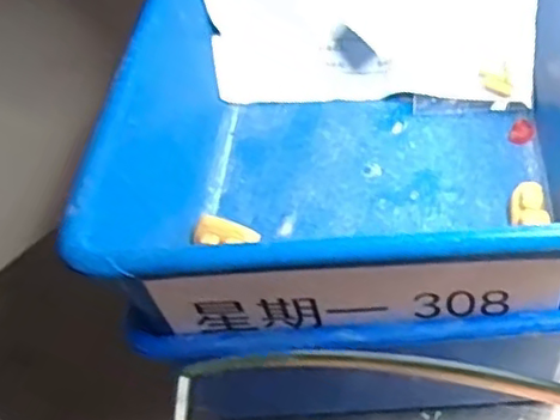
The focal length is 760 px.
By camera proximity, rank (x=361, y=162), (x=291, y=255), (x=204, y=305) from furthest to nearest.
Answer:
(x=361, y=162)
(x=204, y=305)
(x=291, y=255)

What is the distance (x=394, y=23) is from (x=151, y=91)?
113mm

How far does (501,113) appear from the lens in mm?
306

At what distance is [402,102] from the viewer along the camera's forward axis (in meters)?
0.327

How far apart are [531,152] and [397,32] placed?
0.268ft

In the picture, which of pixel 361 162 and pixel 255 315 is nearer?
pixel 255 315

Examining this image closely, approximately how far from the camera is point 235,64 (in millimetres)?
347

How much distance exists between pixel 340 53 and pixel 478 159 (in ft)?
0.277

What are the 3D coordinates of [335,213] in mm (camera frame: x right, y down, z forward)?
(21, 1, 291)

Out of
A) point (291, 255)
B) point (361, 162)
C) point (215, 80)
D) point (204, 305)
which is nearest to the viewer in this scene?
point (291, 255)

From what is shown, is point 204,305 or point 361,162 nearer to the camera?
point 204,305

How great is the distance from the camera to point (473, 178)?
290 mm

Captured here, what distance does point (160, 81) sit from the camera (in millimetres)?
295

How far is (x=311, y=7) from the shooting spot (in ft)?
1.106

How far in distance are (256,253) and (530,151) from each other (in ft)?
0.483

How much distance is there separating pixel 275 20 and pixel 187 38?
0.045 m

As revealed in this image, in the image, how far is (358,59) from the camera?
33.9 cm

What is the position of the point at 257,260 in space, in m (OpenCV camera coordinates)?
(-0.005, 0.013, 0.201)

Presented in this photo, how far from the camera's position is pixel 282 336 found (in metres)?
0.230

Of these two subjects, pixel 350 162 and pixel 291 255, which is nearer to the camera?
pixel 291 255

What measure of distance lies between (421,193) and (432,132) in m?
0.036

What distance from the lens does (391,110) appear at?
12.87 inches

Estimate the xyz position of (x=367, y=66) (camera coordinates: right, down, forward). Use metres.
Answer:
(0.039, -0.064, 0.338)
